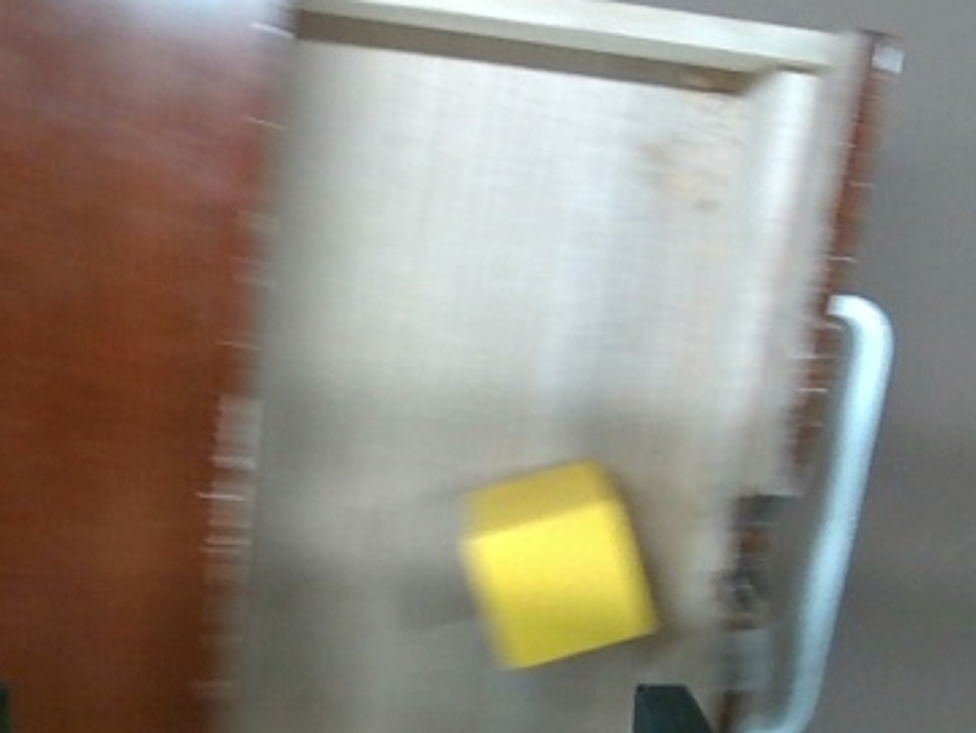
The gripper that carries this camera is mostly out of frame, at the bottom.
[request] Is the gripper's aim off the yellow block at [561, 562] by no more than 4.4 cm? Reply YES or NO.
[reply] NO
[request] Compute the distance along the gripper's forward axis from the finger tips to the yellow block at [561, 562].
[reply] 187 mm
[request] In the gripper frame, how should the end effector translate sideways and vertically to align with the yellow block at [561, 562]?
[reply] right 69 mm; down 37 mm
